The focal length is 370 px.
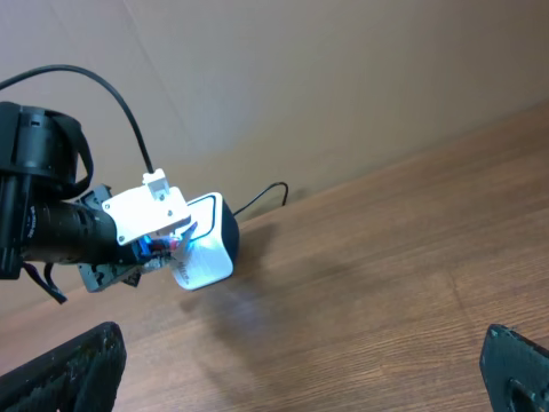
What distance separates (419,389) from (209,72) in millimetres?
511

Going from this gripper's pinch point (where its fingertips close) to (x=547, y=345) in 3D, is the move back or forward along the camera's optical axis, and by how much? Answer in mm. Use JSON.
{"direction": "forward", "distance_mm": 145}

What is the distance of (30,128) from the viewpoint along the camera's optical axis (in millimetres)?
315

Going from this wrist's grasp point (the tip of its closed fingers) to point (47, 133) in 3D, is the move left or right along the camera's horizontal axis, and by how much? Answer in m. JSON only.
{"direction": "left", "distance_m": 0.195}

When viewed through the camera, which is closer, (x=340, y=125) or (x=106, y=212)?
(x=106, y=212)

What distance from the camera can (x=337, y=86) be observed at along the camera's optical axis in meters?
0.573

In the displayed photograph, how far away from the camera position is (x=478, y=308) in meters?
0.290

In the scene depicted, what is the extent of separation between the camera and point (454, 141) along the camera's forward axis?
1.850 ft

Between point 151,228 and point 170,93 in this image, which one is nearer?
point 151,228

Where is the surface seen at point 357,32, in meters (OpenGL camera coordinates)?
(0.123, 0.255, -0.536)

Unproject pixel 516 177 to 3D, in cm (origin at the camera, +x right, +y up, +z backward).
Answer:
(28.4, 3.3, -41.2)

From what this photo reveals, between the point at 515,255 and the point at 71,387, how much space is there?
1.156 ft

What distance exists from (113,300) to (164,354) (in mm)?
244

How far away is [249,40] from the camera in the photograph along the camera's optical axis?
0.556m

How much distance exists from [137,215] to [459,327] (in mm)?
319

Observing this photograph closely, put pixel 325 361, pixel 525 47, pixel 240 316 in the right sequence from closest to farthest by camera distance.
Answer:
pixel 325 361 < pixel 240 316 < pixel 525 47

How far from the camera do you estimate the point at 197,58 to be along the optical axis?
0.575m

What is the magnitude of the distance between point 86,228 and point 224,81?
33.1 cm

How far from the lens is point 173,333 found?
18.51 inches

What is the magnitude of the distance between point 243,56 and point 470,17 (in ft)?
1.109

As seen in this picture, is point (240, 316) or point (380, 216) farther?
point (380, 216)

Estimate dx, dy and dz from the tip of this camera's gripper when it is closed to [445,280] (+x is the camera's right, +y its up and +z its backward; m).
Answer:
(0.151, -0.035, -0.237)

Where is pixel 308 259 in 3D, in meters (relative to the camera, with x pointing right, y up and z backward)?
(0.044, -0.067, -0.470)

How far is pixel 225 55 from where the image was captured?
569 mm

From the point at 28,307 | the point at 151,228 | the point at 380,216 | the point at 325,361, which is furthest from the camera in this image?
the point at 28,307

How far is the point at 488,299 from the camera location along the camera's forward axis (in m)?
0.292

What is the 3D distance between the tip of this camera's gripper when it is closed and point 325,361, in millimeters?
249
